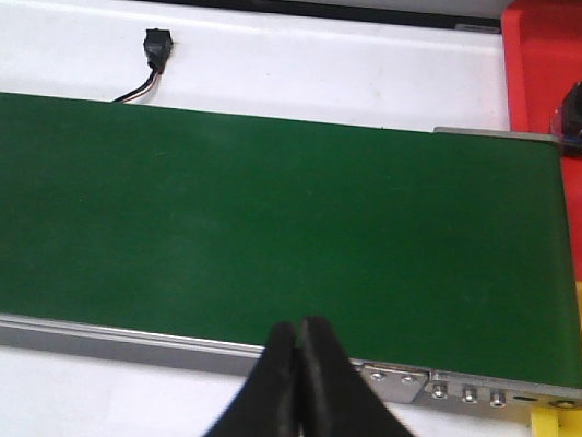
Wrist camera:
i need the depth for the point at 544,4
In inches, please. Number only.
16.9
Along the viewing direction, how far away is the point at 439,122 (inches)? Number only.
16.7
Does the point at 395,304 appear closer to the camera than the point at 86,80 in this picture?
Yes.
